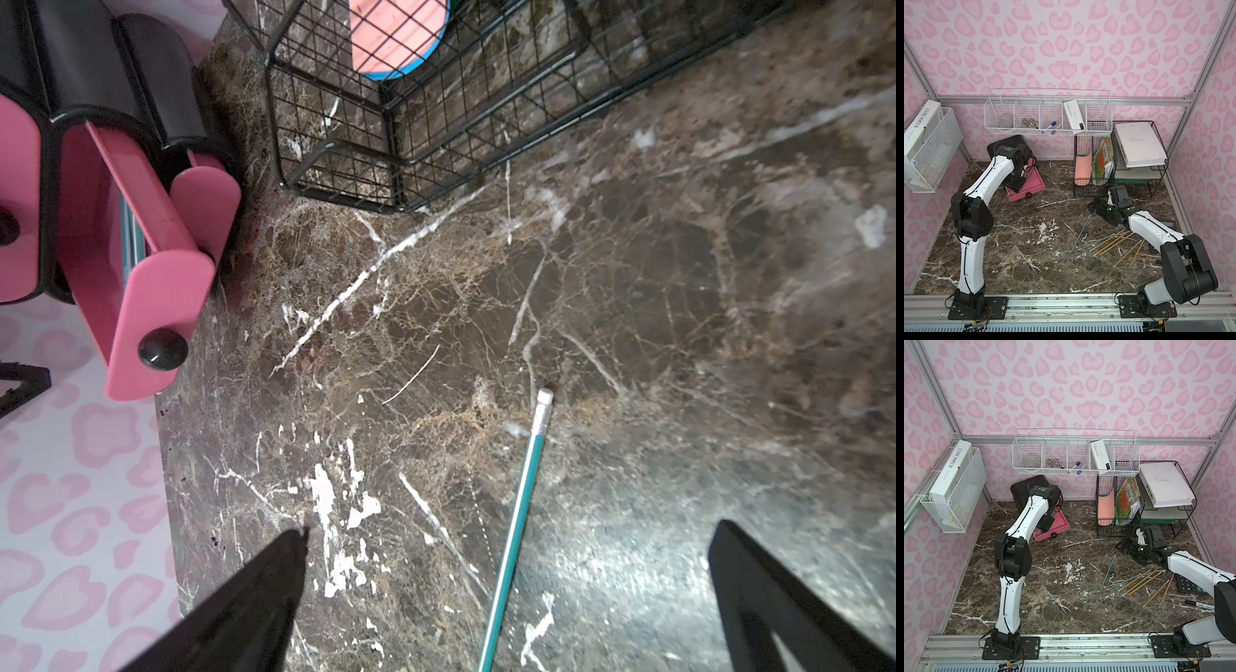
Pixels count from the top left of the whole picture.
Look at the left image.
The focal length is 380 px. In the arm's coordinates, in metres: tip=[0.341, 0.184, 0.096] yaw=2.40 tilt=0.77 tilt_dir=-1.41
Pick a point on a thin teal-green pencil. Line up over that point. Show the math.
Thin teal-green pencil: pixel (534, 443)
Going straight down, the gripper lands at: (619, 462)
Error right in the image ≈ -0.038 m
Error up in the image ≈ 0.002 m
Image right, in the arm's axes = (cos(yaw), sin(yaw)) = (cos(2.40), sin(2.40)) = (-0.737, 0.675)
Image up, in the arm's axes = (-sin(yaw), cos(yaw)) = (-0.675, -0.737)
Move = error right × image right + error up × image up = -0.038 × (-0.737, 0.675) + 0.002 × (-0.675, -0.737) = (0.027, -0.027) m
Goal = tip + move = (0.341, 0.184) + (0.027, -0.027) = (0.368, 0.157) m
Distance to move = √(0.027² + (-0.027)²) = 0.038 m
Lined up before the move (within 0.02 m)? 0.038 ≥ 0.02, so no
